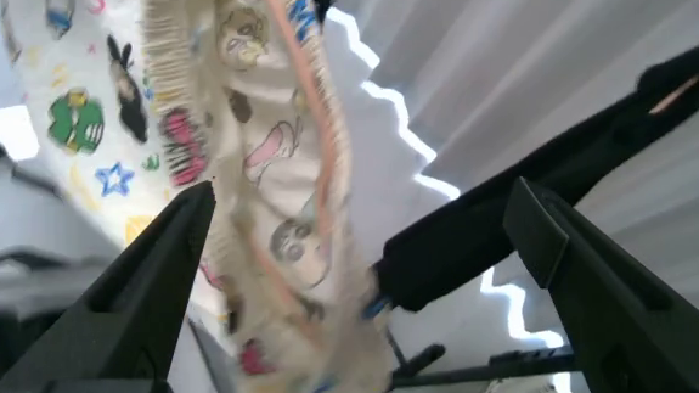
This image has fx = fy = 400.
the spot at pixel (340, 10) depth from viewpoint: 1.5 meters.
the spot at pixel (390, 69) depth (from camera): 1.4 meters.
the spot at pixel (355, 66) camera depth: 1.4 meters.
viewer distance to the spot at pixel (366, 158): 1.3 meters.
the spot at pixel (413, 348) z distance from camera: 1.1 meters.
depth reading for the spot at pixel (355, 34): 1.5 meters.
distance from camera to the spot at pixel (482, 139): 1.2 meters.
